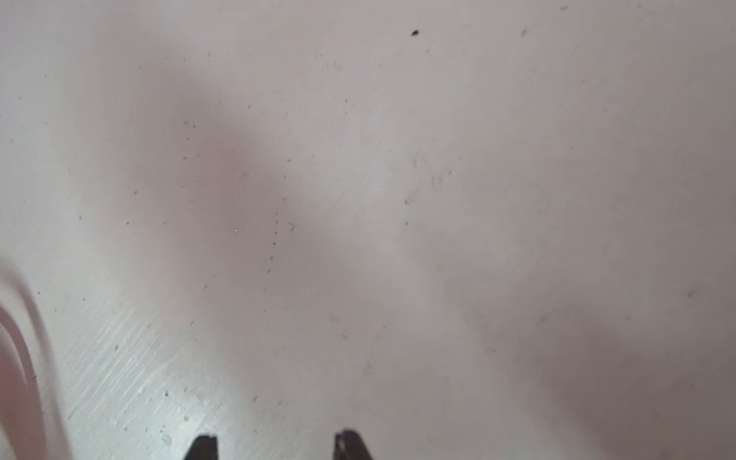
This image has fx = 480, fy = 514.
Operator: Is the distance from the camera to point (x=602, y=6) smaller than the distance from the camera to point (x=244, y=52)?
Robot: Yes
Operator: Is the distance from the camera to point (x=322, y=291) smaller than the distance from the camera to point (x=141, y=166)?
Robot: Yes
Operator: Is the distance from the camera to point (x=2, y=394) smaller than the distance from the camera to point (x=415, y=76)?
Robot: No
Operator: From the camera, how far is point (x=339, y=125)?
Robot: 7.3 inches
Operator: need distance point (x=602, y=6) to point (x=415, y=76)
Robot: 2.3 inches
